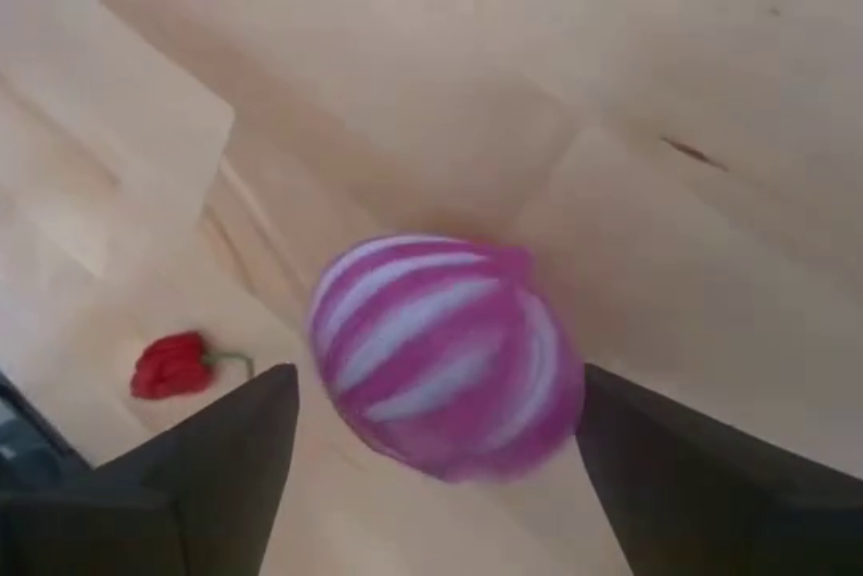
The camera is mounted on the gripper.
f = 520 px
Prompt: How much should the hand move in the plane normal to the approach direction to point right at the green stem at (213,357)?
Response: Left: 7.2 centimetres, down: 2.7 centimetres

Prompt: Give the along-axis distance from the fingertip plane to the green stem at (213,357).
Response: Approximately 6.2 centimetres

